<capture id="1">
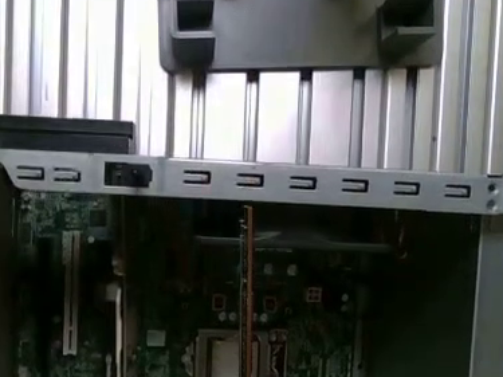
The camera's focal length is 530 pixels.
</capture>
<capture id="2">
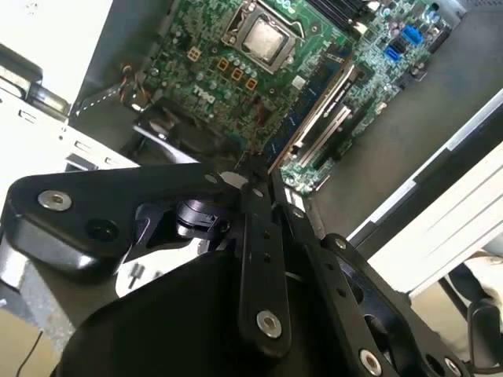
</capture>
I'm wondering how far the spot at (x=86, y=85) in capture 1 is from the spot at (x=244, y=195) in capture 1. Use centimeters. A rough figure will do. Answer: 21 centimetres
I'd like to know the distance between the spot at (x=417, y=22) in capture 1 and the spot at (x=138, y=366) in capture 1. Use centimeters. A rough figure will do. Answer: 31 centimetres
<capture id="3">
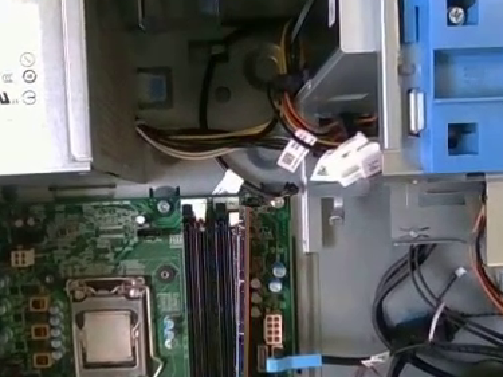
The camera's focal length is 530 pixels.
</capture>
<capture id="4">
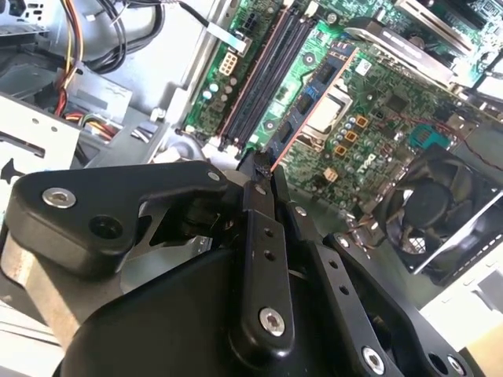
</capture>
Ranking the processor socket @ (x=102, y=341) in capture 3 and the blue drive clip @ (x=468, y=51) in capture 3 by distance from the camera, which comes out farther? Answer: the processor socket
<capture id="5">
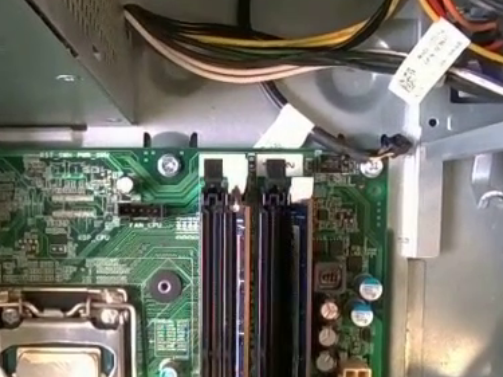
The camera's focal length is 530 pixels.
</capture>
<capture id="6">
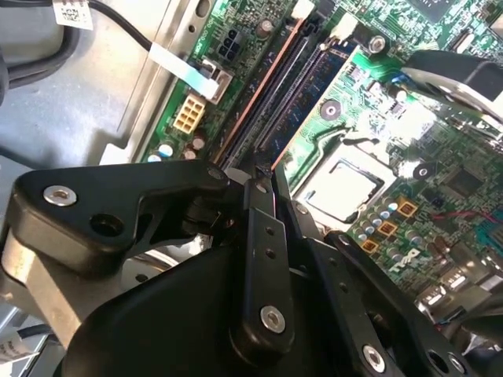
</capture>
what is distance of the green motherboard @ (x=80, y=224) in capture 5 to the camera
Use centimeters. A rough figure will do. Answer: 19 centimetres
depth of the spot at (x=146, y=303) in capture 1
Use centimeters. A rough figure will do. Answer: 37 centimetres
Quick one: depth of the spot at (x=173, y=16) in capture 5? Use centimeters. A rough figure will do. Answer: 20 centimetres
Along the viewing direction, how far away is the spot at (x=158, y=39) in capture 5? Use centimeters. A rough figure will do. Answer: 18 centimetres
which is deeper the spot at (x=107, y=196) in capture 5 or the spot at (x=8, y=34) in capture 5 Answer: the spot at (x=107, y=196) in capture 5
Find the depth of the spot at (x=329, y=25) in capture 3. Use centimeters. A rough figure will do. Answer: 22 centimetres
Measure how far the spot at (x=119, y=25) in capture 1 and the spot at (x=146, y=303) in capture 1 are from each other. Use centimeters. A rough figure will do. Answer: 20 centimetres
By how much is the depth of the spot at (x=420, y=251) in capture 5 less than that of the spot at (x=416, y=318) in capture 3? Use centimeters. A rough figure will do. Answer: 15 centimetres
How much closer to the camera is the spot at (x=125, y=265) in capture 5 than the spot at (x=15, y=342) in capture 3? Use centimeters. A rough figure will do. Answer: 14 centimetres
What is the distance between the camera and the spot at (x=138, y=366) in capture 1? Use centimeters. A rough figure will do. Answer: 37 centimetres
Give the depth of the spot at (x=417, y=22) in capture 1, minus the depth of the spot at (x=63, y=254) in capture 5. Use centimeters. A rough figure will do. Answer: 20 centimetres
